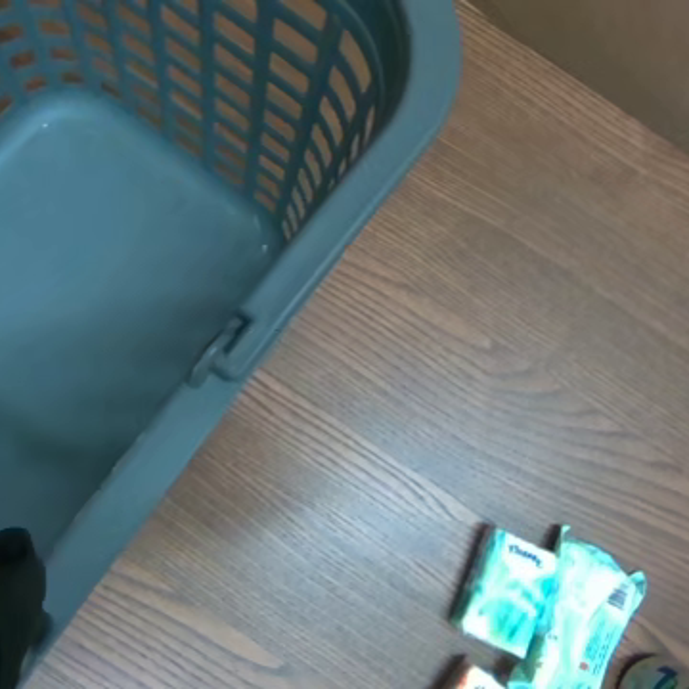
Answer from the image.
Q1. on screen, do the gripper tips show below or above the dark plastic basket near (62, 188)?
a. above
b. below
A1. b. below

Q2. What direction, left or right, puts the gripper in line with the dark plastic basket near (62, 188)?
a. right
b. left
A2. b. left

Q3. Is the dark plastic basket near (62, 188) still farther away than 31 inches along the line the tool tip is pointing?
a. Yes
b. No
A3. b. No

